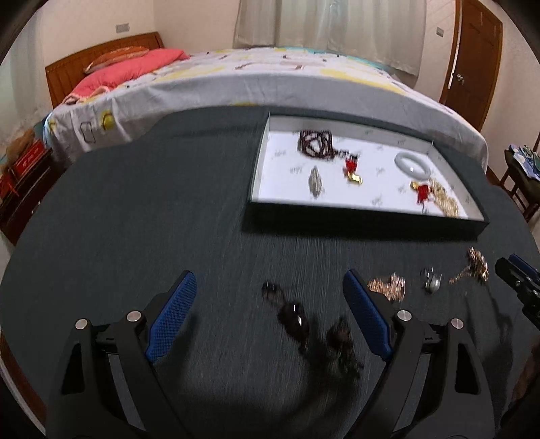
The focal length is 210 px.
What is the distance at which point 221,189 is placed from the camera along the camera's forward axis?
23.5 cm

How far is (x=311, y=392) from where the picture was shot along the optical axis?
105mm

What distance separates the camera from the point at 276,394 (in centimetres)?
10.4

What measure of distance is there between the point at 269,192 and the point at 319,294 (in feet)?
0.40

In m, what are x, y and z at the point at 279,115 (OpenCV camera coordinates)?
(0.015, -0.167, 0.309)

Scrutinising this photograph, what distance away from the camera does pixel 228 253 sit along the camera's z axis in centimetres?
18.0

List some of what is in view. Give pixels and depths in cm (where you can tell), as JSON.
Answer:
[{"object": "dark counter", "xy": [135, 220], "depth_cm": 20.3}, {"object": "dark bead string", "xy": [303, 328]}]

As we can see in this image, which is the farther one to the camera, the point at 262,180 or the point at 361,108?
the point at 361,108

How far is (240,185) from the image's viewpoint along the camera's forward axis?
0.24m

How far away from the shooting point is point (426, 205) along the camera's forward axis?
0.731 feet

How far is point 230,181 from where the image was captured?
24.5cm

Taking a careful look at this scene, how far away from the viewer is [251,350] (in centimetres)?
12.6

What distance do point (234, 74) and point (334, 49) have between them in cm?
143.1

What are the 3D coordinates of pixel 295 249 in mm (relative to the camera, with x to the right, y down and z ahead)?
(22, 27, 184)

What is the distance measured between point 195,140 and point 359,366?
1.211 ft

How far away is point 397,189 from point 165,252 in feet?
0.94

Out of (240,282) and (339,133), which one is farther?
(339,133)
